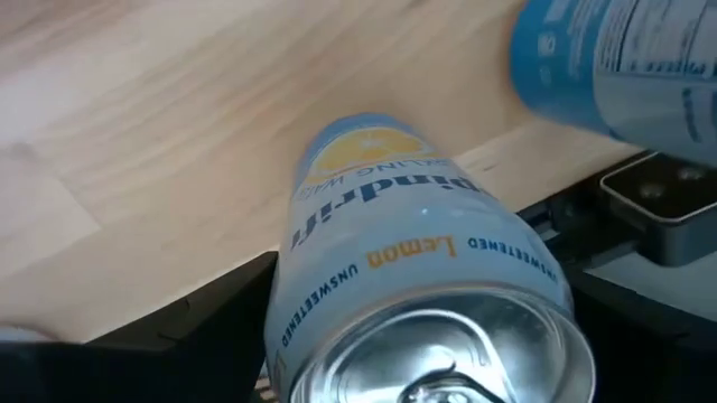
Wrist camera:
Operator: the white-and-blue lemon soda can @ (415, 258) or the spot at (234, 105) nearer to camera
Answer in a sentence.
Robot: The white-and-blue lemon soda can @ (415, 258) is nearer the lens.
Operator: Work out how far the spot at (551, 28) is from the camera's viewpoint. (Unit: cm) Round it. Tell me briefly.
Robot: Roughly 13 cm from the viewpoint.
